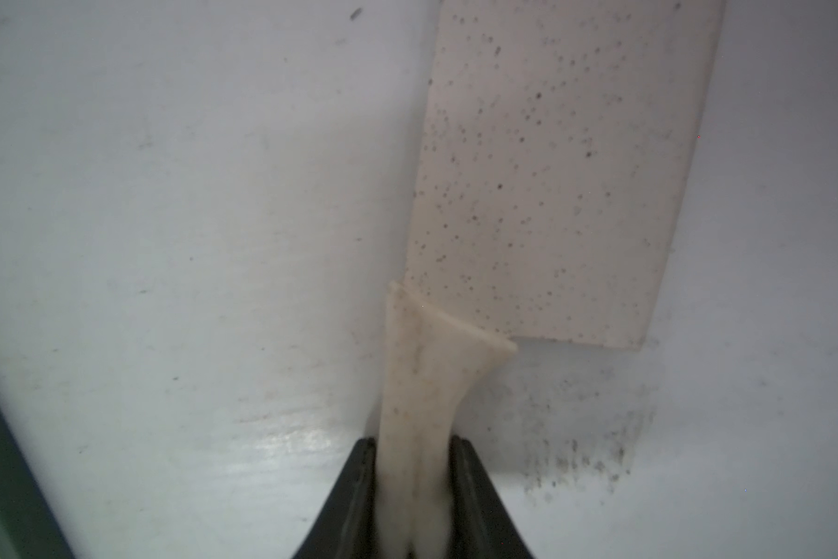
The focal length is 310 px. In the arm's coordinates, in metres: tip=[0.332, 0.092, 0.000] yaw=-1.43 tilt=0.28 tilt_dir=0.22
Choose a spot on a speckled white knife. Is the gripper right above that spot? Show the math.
Speckled white knife: at (557, 184)
Where the gripper would land: (405, 457)
Error right in the picture ≈ 0.037 m
Error up in the picture ≈ 0.076 m
Picture right, in the arm's axes = (cos(yaw), sin(yaw)) = (cos(-1.43), sin(-1.43)) = (0.140, -0.990)
Picture up, in the arm's axes = (-sin(yaw), cos(yaw)) = (0.990, 0.140)
Move = error right * picture right + error up * picture up = 0.037 * (0.140, -0.990) + 0.076 * (0.990, 0.140) = (0.080, -0.026) m
New position = tip + move = (0.332, 0.092) + (0.080, -0.026) = (0.412, 0.066) m
Length of the move = sqrt(0.080^2 + (-0.026)^2) = 0.084 m
Lined up (within 0.02 m)? 0.084 >= 0.02, so no
